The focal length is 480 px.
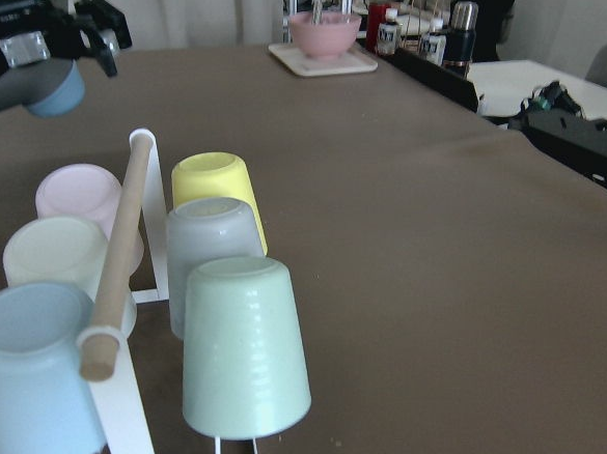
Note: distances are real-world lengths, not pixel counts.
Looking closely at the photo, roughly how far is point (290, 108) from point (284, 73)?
258mm

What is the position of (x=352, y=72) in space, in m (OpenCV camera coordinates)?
(0.118, -0.376, 1.166)

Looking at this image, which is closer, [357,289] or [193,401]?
[193,401]

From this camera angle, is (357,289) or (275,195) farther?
(275,195)

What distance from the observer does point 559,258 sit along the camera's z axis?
537 mm

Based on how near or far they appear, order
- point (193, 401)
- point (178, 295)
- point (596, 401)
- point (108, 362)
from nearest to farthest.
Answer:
1. point (108, 362)
2. point (193, 401)
3. point (178, 295)
4. point (596, 401)

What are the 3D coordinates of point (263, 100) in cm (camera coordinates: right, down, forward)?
(-8.4, -26.3, 99.2)

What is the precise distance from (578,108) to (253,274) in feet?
3.391

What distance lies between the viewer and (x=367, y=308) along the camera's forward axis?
1.530 feet

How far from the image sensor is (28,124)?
2.850 feet

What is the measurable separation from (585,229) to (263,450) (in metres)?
0.473

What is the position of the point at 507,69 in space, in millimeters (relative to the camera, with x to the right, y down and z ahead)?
(663, -510, 1568)

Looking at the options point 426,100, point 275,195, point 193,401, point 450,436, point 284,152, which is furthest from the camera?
point 426,100

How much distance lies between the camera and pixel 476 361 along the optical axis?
41.3cm

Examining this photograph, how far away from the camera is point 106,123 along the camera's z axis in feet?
2.861

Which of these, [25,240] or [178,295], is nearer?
[25,240]

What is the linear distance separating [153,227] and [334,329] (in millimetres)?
188

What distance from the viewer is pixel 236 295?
9.63 inches

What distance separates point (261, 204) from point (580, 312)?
38.0cm

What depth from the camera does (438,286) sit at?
496 millimetres

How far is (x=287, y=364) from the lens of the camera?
0.840 feet

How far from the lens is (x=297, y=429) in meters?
0.357

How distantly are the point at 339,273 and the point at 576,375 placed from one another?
0.757 ft
